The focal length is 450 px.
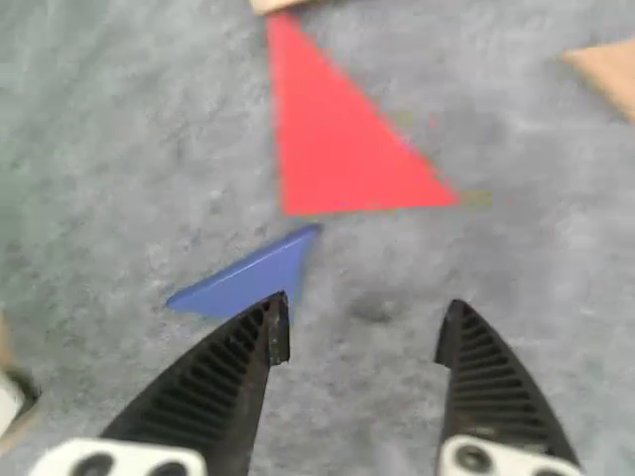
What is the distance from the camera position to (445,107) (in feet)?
0.558

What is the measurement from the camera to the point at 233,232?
0.177 meters

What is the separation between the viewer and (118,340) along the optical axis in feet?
0.617

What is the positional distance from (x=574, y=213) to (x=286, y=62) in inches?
5.48

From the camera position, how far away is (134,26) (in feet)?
0.475

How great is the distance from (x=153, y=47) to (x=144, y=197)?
0.052 m

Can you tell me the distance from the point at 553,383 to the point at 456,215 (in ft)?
0.381

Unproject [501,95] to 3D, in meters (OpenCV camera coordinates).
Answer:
(0.066, -0.055, 0.172)

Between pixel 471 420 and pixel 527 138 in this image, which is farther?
pixel 527 138

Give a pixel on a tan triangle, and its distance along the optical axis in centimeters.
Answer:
(604, 64), 17.3 centimeters

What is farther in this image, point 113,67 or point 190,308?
point 190,308

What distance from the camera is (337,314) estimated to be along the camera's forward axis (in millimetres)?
200

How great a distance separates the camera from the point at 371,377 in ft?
0.712

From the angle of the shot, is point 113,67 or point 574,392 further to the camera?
point 574,392

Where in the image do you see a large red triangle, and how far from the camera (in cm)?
(336, 139), 16.7 cm

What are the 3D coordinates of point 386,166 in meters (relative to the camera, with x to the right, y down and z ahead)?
(0.023, -0.028, 0.174)

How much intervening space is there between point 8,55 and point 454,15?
0.149 m

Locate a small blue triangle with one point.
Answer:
[248, 277]

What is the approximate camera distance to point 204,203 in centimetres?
17.1

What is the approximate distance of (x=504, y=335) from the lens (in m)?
0.218
